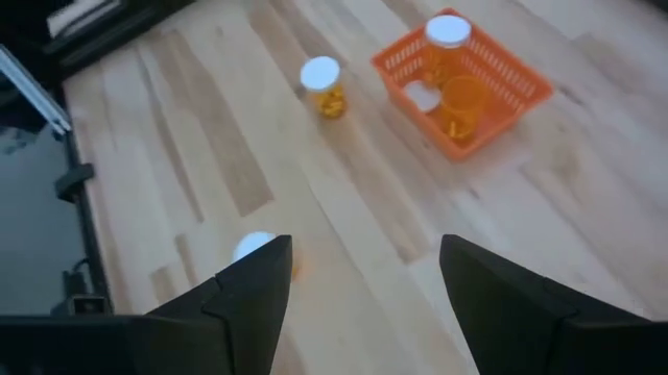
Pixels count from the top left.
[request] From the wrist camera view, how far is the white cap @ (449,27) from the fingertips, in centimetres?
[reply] 32.1 cm
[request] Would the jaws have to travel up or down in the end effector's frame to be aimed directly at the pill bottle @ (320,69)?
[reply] up
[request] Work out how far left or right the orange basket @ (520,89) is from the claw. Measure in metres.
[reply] 0.178 m right
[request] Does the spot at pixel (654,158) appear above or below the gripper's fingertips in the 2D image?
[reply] above
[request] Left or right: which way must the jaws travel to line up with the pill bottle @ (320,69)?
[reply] left
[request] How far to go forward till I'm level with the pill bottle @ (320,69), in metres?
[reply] 0.299 m
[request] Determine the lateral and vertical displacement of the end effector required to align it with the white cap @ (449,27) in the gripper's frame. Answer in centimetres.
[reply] 10.7 cm right, 9.1 cm up
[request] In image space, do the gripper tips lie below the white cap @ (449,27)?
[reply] yes
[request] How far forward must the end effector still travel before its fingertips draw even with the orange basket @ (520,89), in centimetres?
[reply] 26.3 cm
